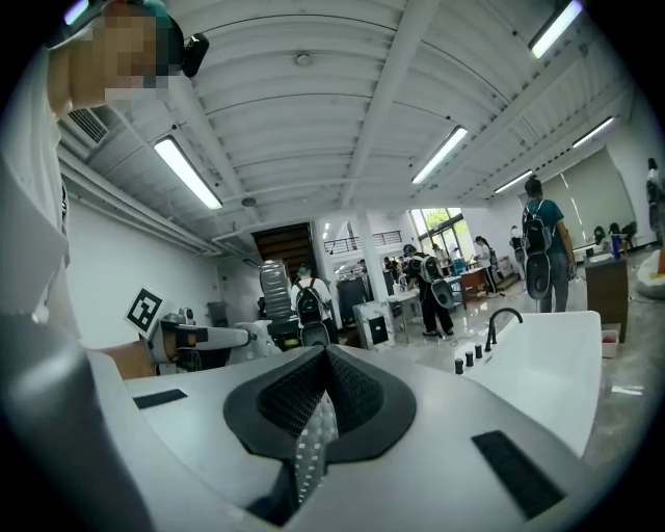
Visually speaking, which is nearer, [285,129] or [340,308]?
[285,129]

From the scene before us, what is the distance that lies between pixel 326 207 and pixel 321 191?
1.279 feet

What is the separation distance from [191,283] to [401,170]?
450.9 cm

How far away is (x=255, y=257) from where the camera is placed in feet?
14.927

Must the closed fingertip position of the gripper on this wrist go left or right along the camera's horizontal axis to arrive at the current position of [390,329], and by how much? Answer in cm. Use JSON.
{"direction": "right", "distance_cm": 99.5}

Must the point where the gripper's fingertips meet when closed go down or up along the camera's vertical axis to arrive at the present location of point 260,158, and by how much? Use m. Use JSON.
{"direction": "up", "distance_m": 1.428}

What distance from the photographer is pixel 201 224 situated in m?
2.504

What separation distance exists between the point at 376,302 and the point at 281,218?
2.324 m

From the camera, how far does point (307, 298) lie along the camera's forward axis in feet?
6.110

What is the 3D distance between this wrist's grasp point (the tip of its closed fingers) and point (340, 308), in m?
3.055

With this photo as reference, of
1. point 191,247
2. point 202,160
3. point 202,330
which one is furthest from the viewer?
point 191,247

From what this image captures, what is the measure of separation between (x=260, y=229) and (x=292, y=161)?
5.122ft

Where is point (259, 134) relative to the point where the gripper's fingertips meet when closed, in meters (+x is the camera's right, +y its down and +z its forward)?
(-0.754, -1.502, 1.215)

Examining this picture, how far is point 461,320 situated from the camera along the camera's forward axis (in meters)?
2.333

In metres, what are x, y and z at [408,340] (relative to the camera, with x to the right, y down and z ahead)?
(1.358, 1.246, 2.357)

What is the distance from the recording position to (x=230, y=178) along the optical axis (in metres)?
1.603

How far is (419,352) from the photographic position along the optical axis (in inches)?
74.54

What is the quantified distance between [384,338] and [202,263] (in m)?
4.049

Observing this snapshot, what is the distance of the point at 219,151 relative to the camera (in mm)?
1260

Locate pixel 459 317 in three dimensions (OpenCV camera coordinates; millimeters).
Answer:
(2593, 998, 2499)

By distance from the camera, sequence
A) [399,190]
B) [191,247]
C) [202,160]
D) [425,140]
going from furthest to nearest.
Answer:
[399,190]
[191,247]
[425,140]
[202,160]

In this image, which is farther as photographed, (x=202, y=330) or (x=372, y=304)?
(x=372, y=304)

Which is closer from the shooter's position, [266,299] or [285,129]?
[285,129]

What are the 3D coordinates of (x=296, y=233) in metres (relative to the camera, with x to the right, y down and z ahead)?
(-0.758, -0.794, 3.567)

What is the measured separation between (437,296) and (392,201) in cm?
230.9

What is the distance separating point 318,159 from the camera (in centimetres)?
191.3

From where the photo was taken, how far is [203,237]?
2.654 metres
